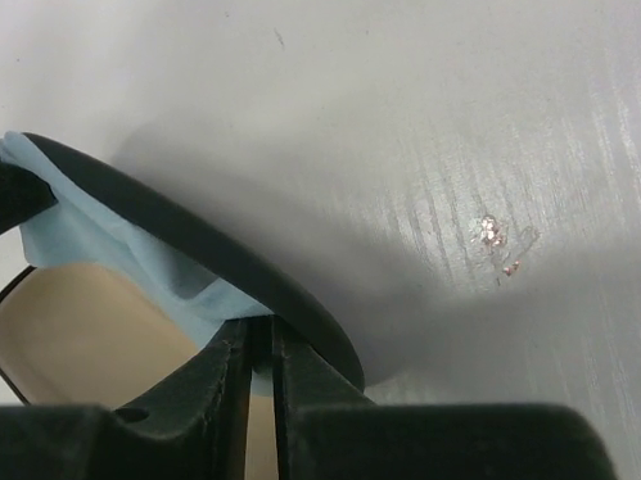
sideways alignment to the light-blue cloth at pixel (79, 230): left 6.4cm
the light-blue cloth at pixel (79, 230) z-depth: 17.3cm
